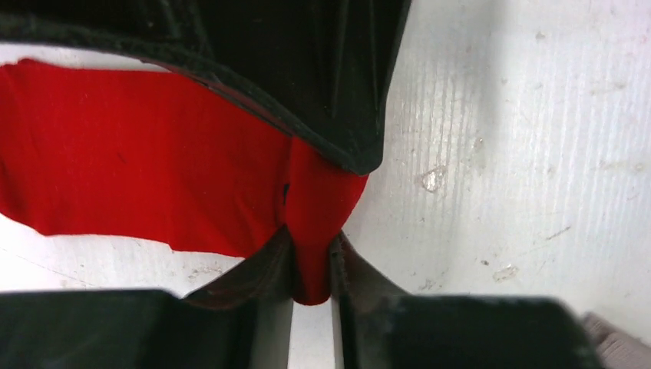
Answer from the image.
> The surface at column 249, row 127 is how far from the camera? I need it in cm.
From where the picture was taken, the surface at column 249, row 127 is about 14.7 cm away.
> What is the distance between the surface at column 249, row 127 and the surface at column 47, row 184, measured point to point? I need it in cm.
The straight-line distance between the surface at column 249, row 127 and the surface at column 47, row 184 is 10.8 cm.
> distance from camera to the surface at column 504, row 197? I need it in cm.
The camera sees the surface at column 504, row 197 at a depth of 14.9 cm.
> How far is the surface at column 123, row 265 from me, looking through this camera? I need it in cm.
Relative to the camera, the surface at column 123, row 265 sits at a depth of 17.4 cm.
